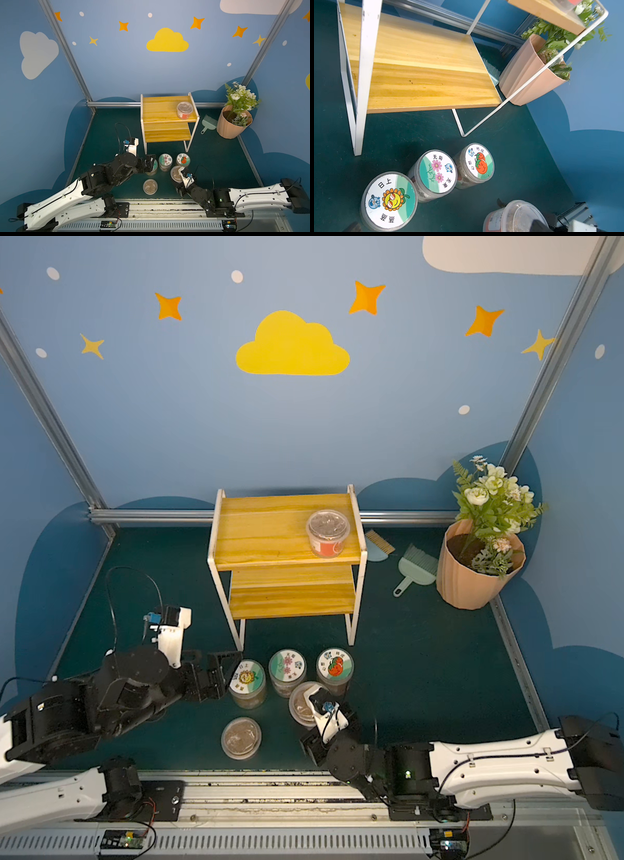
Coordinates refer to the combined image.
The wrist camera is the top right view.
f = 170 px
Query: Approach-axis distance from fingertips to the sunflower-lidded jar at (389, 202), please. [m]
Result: About 0.116 metres, forward only.
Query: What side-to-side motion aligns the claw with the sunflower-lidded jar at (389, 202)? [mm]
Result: It's 86 millimetres to the left.
